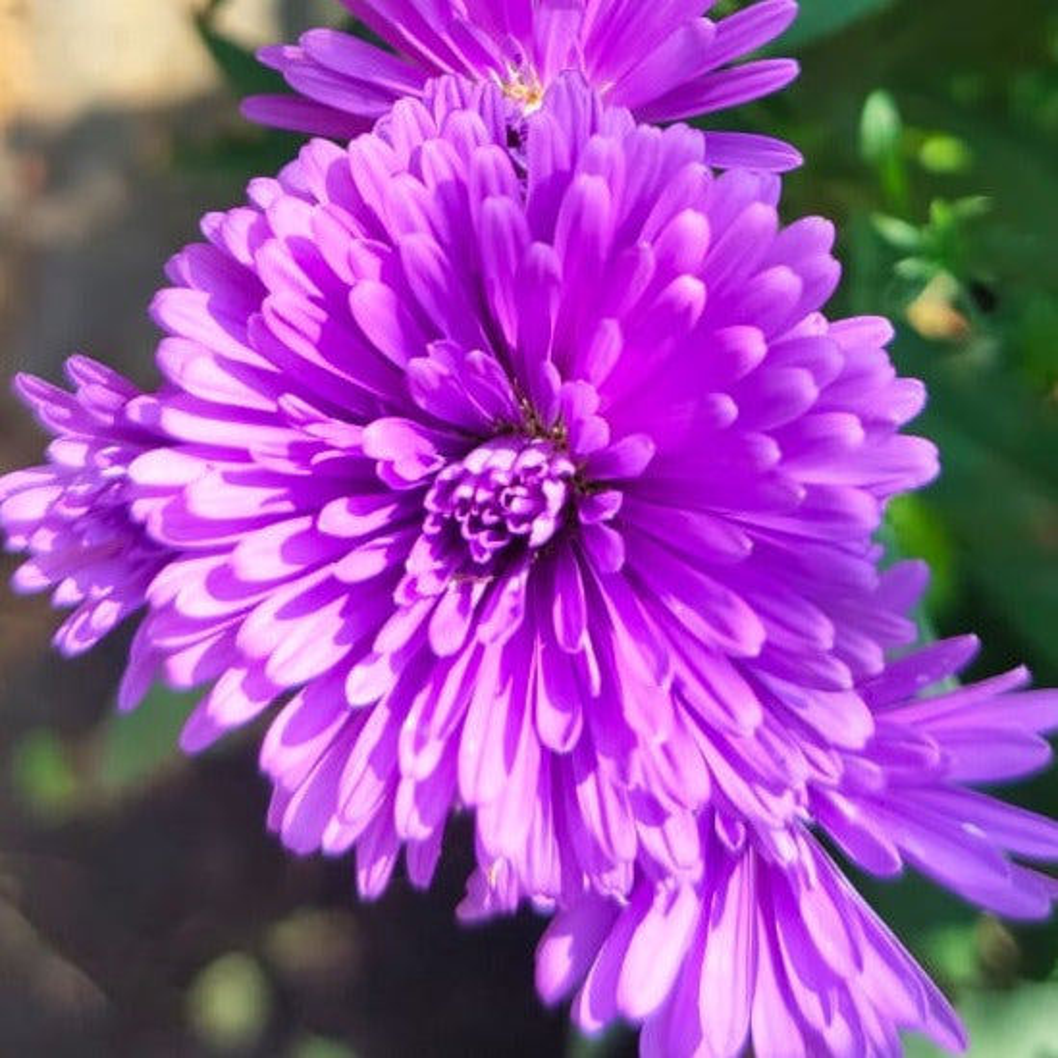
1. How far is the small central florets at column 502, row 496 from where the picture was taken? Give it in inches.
4.4 in, roughly.
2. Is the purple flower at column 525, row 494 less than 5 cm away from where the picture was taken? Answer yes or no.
no
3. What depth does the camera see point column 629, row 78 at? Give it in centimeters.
Its depth is about 11.7 cm.
